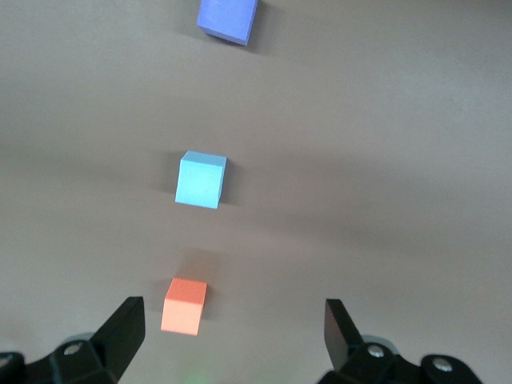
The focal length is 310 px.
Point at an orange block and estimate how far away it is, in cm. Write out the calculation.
Location: (184, 303)
Endpoints: (179, 332), (187, 280)
Size in the image = sqrt((187 - 179)^2 + (332 - 280)^2) = 53 px
Real size: about 8.5 cm
Depth = focal length * real size / size in the image = 310 * 8.5 / 53 = 49.7 cm
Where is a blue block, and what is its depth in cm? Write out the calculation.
Location: (202, 170)
Endpoints: (178, 175), (222, 183)
Size in the image = sqrt((222 - 178)^2 + (183 - 175)^2) = 45 px
Real size: about 5.9 cm
Depth = focal length * real size / size in the image = 310 * 5.9 / 45 = 40.6 cm
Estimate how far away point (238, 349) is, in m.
0.605
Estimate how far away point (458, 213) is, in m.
0.516
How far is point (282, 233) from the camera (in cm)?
52.0
